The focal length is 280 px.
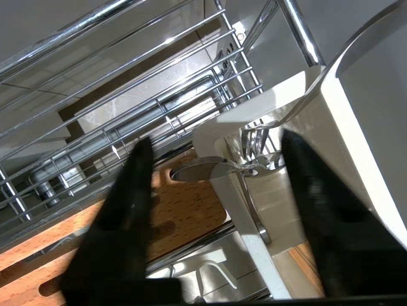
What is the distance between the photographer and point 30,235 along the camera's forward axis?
15.0cm

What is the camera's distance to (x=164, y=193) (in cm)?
14.5

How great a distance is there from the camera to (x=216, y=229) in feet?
0.494

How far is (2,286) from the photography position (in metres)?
0.153

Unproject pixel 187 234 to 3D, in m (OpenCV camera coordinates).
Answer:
(-0.009, 0.044, 0.148)

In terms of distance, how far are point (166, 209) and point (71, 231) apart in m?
0.054

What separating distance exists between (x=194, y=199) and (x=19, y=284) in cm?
11.1

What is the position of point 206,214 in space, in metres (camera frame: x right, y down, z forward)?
(0.001, 0.032, 0.147)

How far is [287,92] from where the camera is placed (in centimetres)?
13.7

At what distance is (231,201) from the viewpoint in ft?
0.472

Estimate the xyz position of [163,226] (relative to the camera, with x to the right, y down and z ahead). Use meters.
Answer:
(-0.021, 0.039, 0.147)

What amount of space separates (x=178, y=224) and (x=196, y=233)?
11 mm

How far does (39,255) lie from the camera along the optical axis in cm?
15.5

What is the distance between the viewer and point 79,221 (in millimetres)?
148

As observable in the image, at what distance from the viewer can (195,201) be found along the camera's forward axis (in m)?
0.146
